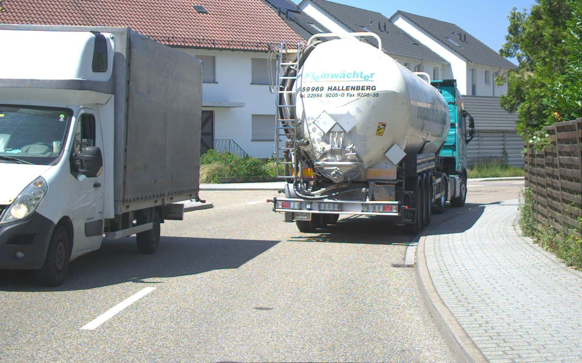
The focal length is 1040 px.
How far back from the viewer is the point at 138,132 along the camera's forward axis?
45.4 ft

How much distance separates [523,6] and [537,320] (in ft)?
39.6

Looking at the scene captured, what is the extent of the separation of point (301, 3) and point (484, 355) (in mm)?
69900

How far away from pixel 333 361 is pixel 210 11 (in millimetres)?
44639

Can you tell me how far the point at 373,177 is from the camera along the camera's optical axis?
19.1 metres

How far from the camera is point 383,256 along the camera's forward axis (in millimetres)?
16877

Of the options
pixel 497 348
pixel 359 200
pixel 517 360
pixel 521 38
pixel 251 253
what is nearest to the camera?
pixel 517 360

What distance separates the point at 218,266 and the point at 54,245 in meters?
3.48

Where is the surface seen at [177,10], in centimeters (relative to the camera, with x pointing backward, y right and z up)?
(-5013, -539, 805)

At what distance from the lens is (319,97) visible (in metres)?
18.7

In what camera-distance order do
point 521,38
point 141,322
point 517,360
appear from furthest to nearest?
1. point 521,38
2. point 141,322
3. point 517,360

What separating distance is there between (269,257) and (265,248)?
137cm

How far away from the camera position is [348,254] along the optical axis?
1690 centimetres

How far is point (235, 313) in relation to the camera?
33.7 ft

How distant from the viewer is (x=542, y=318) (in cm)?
939

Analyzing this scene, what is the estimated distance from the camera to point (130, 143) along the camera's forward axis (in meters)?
13.8

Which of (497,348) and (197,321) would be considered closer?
(497,348)

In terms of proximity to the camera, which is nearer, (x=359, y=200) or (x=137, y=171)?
(x=137, y=171)

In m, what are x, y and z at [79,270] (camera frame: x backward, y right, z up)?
(-12.34, -2.49, -1.10)

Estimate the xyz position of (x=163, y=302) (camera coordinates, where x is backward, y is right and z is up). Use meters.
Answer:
(-10.95, -1.32, -1.31)

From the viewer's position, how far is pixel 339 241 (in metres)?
19.5

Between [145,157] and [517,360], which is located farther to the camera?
[145,157]

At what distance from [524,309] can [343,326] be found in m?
1.77
